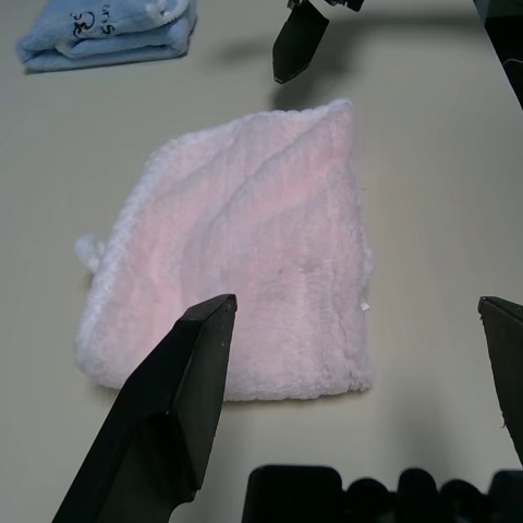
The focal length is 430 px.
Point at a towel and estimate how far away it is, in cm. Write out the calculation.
Position in the image: (75, 33)
Endpoints: (24, 35), (189, 35)
Apparent span = 189 - 24 = 165 px
Physical span: about 16.0 cm
Depth = focal length * physical span / apparent span = 430 * 16.0 / 165 = 41.7 cm
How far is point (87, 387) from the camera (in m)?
0.193
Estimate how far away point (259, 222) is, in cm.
19.7
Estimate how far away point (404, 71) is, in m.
0.358
